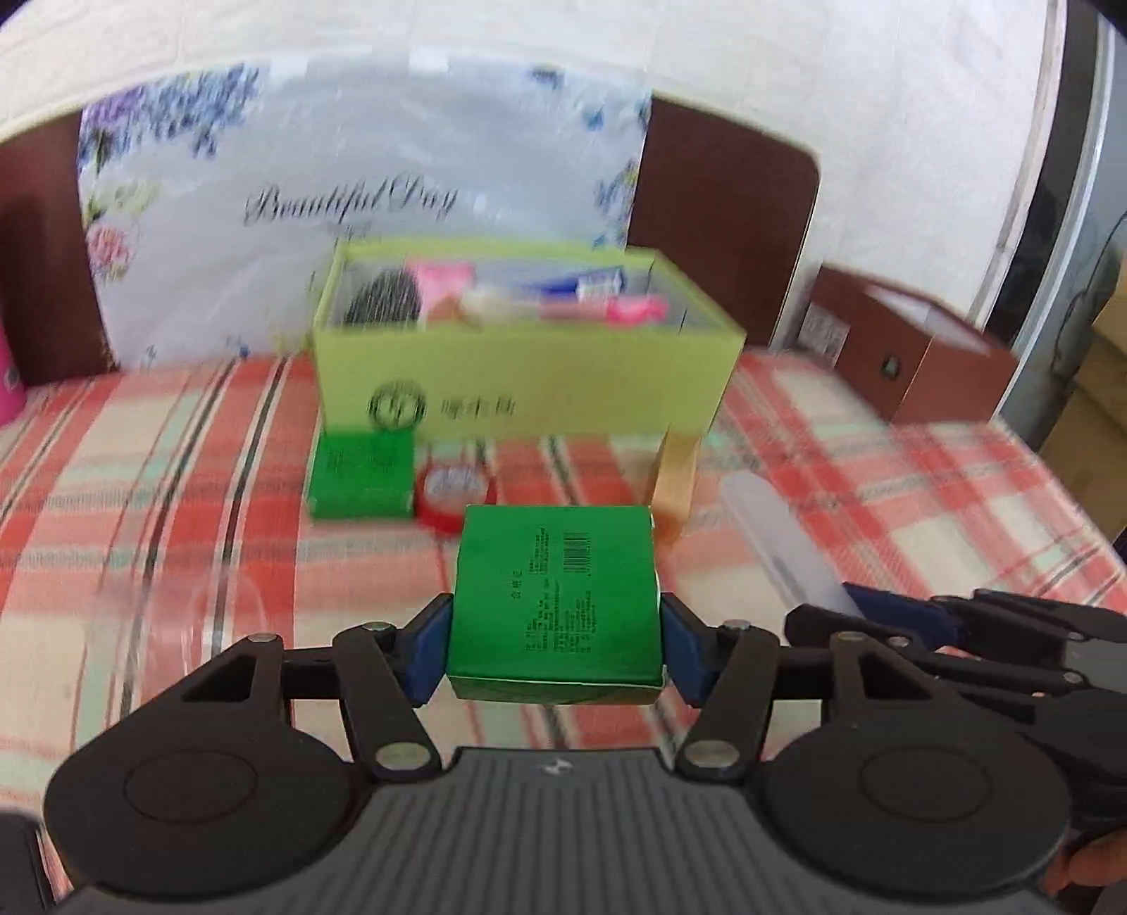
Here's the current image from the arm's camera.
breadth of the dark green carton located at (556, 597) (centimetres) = 5
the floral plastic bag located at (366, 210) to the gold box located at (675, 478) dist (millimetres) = 307
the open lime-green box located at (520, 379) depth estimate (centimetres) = 31
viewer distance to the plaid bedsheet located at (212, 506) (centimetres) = 26
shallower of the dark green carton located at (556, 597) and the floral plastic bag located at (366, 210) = dark green carton
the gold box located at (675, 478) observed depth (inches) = 12
